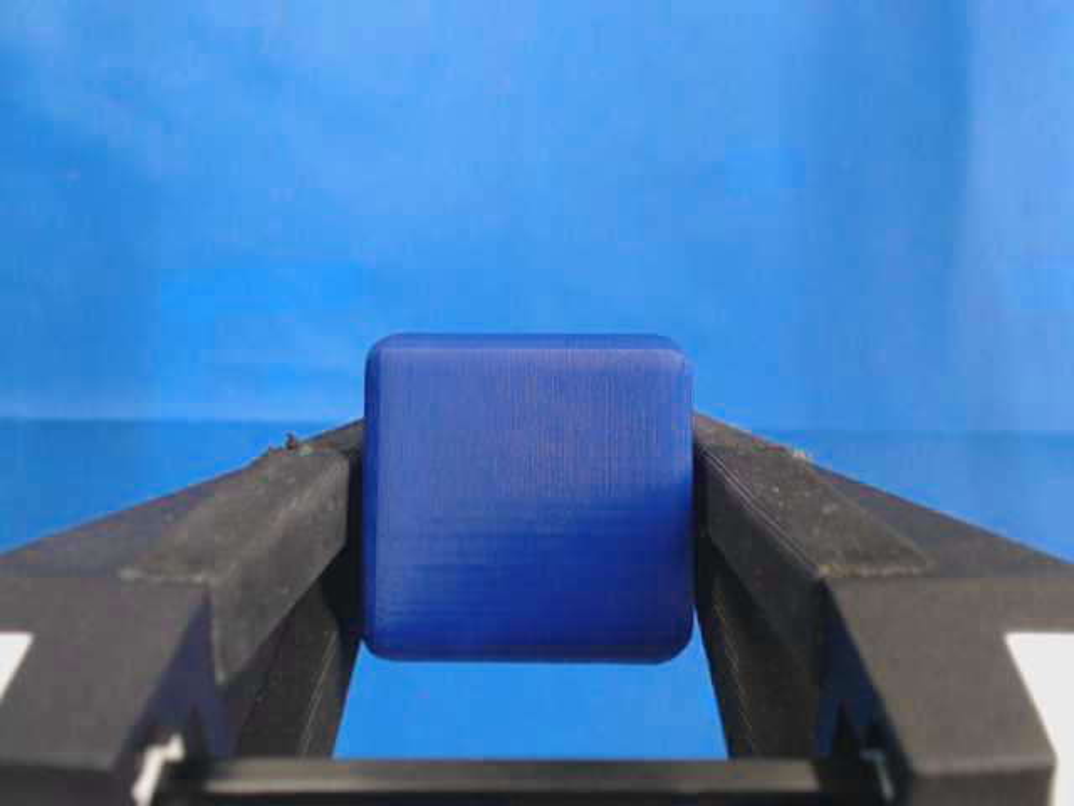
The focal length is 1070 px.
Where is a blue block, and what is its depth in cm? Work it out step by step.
Position in the image: (529, 494)
Opposite edges: (363, 498), (692, 498)
Size in pixels = 692 - 363 = 329 px
Physical size ≈ 4.2 cm
Depth = focal length × physical size / size in pixels = 1070 × 4.2 / 329 = 13.7 cm
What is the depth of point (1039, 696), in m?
0.088
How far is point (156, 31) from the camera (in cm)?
40.2
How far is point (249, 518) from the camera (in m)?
0.112
